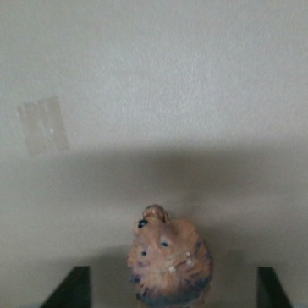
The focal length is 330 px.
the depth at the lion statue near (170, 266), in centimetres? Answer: 10.6 cm
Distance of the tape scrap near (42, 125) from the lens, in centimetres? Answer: 17.7 cm
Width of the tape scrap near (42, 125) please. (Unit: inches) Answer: 0.9 in
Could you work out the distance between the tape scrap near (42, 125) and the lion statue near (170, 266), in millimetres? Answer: 115 mm
